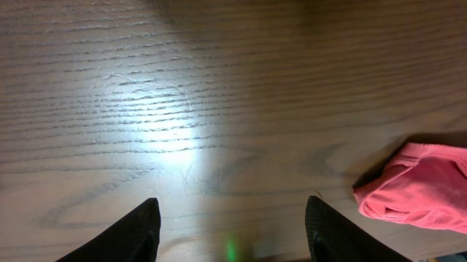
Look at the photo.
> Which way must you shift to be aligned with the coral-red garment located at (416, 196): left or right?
Right.
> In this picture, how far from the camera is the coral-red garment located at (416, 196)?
22.5cm.
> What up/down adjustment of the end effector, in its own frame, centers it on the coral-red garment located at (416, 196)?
Down: 8.1cm.
